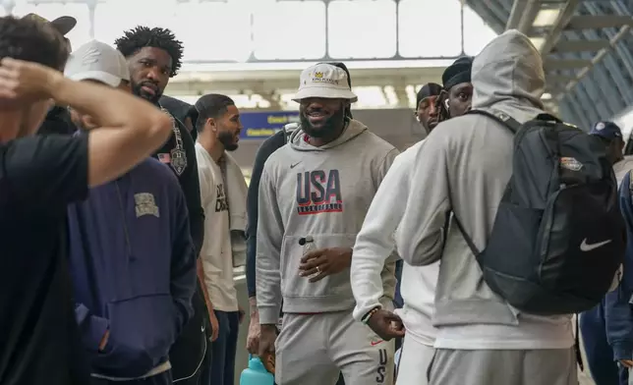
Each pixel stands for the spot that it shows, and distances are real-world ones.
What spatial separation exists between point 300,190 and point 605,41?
1430cm

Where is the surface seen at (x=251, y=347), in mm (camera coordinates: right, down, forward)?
(-317, 751, 5176)

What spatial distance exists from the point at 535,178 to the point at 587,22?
13.5 metres

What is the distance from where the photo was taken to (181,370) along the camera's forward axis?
4145 millimetres

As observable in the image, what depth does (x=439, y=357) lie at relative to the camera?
3.10 metres

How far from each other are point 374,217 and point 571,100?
27.6 meters

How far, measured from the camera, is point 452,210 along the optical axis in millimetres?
3080

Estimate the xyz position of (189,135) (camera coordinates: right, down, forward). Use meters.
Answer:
(-0.52, -0.23, 4.35)

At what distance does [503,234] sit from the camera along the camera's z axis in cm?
289

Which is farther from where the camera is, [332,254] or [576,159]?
[332,254]

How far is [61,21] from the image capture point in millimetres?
4637

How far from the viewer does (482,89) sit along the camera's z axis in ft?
10.6

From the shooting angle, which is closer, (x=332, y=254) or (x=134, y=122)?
(x=134, y=122)

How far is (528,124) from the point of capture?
117 inches

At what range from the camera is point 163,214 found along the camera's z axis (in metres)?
3.07

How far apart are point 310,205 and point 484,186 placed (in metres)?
1.90

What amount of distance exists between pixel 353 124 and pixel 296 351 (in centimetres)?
110

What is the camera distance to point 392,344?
15.8ft

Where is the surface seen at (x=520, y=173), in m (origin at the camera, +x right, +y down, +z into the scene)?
(0.55, -0.05, 2.90)

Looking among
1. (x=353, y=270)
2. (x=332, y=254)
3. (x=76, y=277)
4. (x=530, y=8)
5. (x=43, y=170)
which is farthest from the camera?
(x=530, y=8)

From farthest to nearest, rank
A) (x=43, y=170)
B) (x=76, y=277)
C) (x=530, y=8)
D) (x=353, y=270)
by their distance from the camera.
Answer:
(x=530, y=8) > (x=353, y=270) > (x=76, y=277) > (x=43, y=170)

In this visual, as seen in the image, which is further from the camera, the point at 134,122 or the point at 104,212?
the point at 104,212

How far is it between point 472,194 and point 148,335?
3.22 ft
